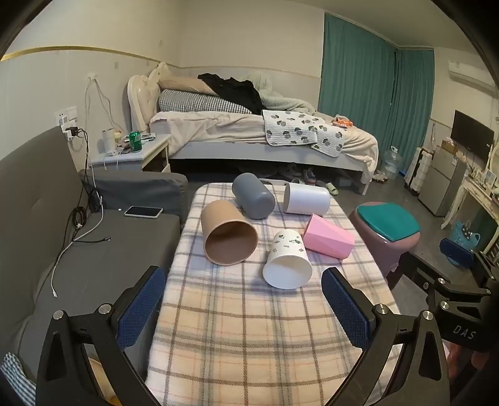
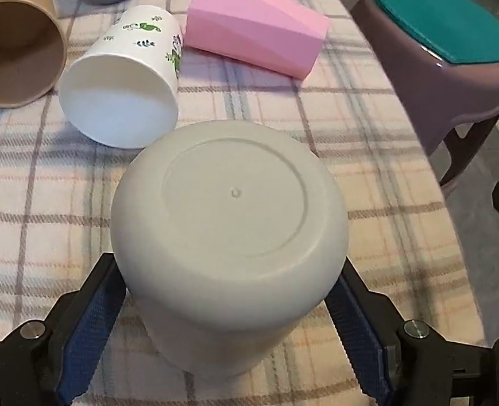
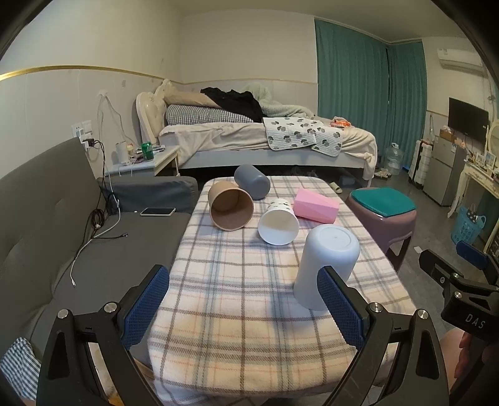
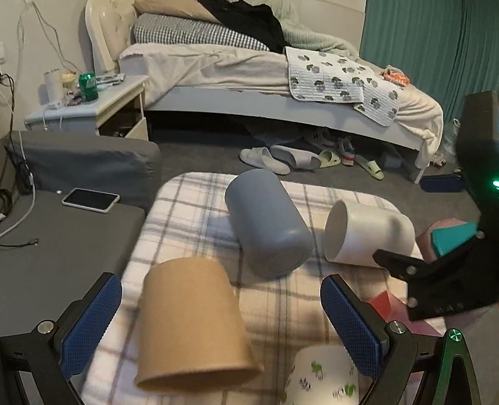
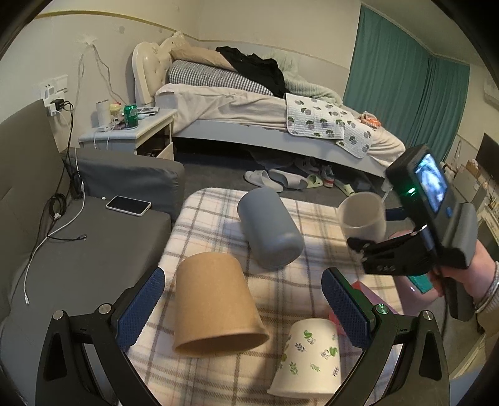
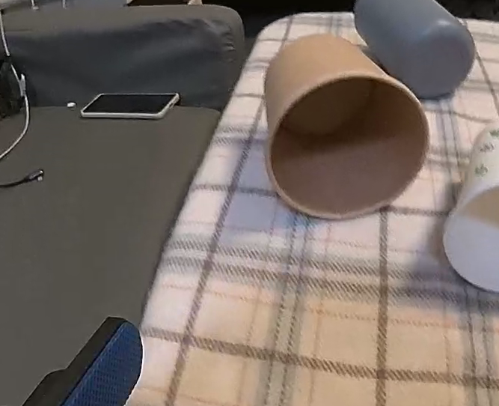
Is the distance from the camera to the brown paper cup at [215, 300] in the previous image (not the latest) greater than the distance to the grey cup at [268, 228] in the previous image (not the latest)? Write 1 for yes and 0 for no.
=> 0
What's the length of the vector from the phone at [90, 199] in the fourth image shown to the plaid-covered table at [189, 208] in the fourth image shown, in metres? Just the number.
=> 0.420
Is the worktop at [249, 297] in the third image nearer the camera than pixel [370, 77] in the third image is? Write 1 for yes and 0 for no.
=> 1
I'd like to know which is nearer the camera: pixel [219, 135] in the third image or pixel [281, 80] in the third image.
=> pixel [219, 135] in the third image
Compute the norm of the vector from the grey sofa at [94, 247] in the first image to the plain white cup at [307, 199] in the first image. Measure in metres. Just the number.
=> 0.725
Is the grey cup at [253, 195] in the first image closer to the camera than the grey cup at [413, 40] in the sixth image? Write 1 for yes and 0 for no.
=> 0
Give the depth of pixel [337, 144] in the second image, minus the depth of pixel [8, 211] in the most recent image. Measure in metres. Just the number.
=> -0.377
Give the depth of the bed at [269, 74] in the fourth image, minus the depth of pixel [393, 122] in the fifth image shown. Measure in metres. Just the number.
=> -1.067
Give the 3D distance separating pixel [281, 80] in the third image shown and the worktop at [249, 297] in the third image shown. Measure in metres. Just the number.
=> 3.060
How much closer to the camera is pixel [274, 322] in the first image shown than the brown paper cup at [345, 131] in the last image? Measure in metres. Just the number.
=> 0.073
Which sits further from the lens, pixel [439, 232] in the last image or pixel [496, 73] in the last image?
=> pixel [496, 73] in the last image
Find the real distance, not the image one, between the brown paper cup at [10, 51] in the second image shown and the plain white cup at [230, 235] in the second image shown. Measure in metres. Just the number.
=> 0.290
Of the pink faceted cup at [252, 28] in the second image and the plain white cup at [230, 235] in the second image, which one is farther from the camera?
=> pink faceted cup
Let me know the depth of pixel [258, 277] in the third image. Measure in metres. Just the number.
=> 0.286
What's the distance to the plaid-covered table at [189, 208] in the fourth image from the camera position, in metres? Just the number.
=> 0.313
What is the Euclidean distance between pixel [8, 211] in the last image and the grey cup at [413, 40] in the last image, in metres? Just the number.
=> 0.584
